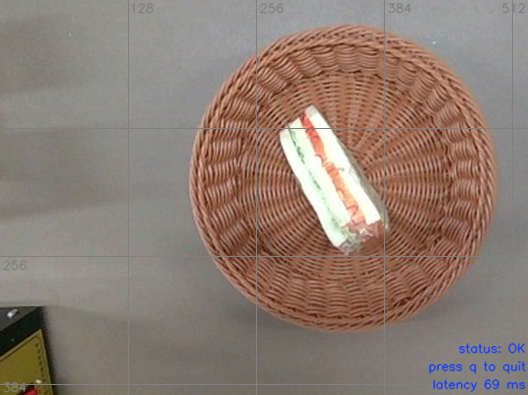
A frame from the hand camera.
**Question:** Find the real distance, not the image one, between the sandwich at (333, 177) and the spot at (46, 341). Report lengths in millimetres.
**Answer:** 401

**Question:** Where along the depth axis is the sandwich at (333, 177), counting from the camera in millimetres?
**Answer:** 489

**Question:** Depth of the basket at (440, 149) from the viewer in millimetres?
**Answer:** 551

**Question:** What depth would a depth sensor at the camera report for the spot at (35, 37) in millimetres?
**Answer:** 613

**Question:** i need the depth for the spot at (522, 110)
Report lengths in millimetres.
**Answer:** 546

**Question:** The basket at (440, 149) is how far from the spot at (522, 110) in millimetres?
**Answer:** 95

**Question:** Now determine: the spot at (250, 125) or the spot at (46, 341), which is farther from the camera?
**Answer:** spot at (46, 341)

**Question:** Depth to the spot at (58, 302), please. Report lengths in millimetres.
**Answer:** 656

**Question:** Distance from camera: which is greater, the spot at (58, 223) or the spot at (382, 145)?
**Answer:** spot at (58, 223)

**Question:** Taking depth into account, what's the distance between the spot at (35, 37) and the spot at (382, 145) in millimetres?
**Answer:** 370

